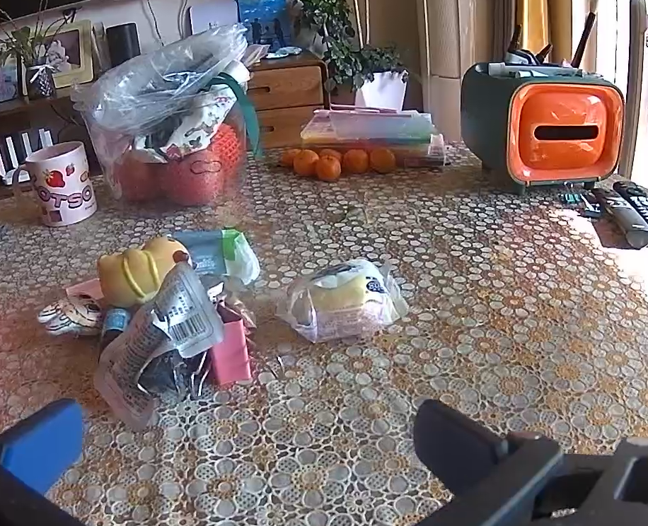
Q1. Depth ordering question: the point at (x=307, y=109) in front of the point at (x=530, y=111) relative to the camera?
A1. No.

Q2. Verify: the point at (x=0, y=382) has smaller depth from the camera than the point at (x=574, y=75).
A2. Yes.

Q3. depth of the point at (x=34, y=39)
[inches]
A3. Around 70 inches.

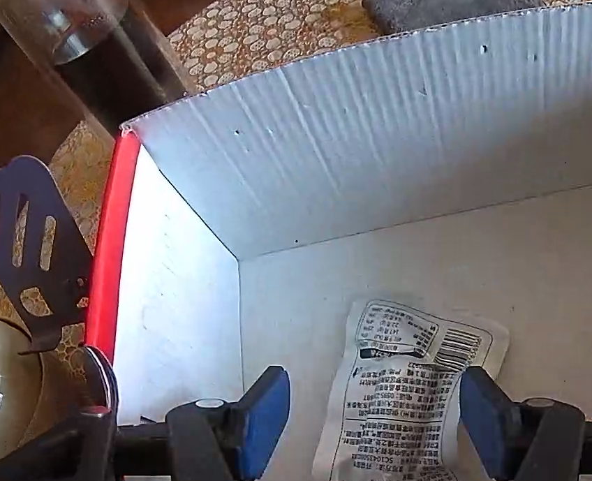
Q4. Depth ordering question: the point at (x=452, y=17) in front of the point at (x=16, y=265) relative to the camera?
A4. No.

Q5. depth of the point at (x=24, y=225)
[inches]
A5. Around 8 inches.

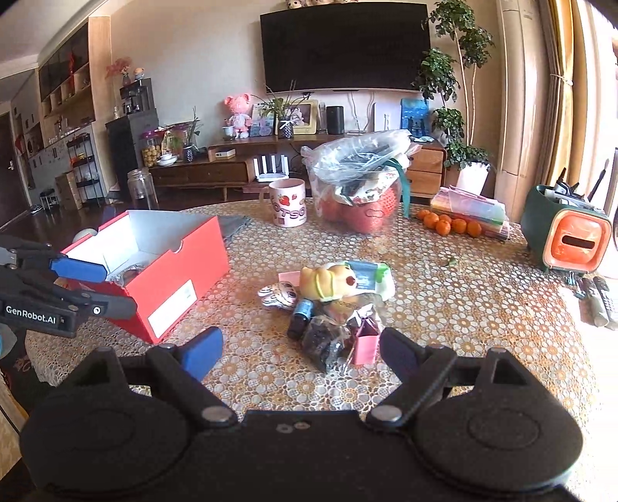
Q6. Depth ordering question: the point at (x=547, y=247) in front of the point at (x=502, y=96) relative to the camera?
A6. Yes.

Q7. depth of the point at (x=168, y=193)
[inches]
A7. Around 98 inches.

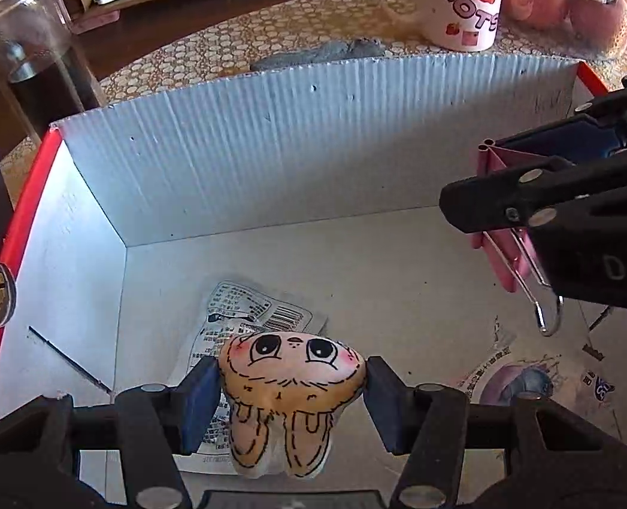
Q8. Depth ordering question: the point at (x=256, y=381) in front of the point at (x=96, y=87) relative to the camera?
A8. Yes.

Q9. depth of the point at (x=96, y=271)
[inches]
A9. Around 9 inches.

